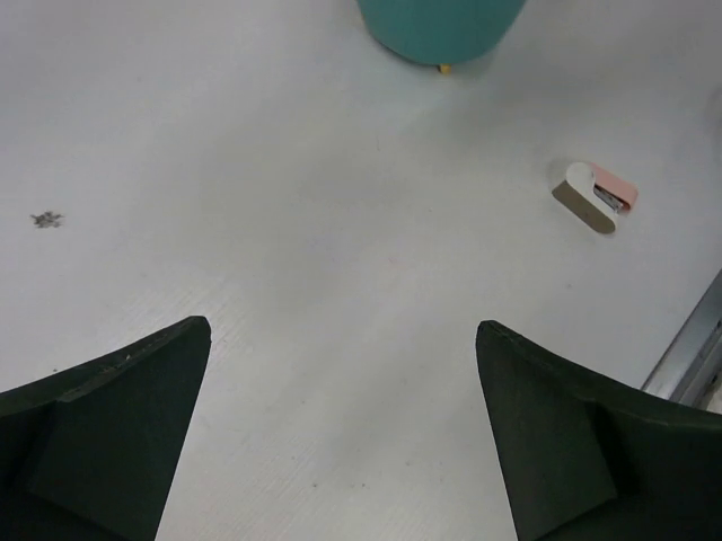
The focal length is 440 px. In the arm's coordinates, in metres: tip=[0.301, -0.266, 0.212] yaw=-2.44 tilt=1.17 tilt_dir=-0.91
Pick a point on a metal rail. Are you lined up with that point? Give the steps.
Metal rail: at (688, 349)
Spot straight below the gripper: (325, 370)
Gap right in the picture ≈ 0.298 m
Gap up in the picture ≈ 0.018 m
Picture right, in the arm's axes = (cos(yaw), sin(yaw)) = (cos(-2.44), sin(-2.44)) = (-0.764, -0.645)
Picture up, in the arm's axes = (-sin(yaw), cos(yaw)) = (0.645, -0.764)
Move = gap right × picture right + gap up × picture up = 0.298 × (-0.764, -0.645) + 0.018 × (0.645, -0.764) = (-0.216, -0.206) m
Target = tip + move = (0.301, -0.266) + (-0.216, -0.206) = (0.085, -0.472) m
Length of the move = √((-0.216)² + (-0.206)²) = 0.298 m
Lined up (within 0.02 m)? 0.298 ≥ 0.02, so no
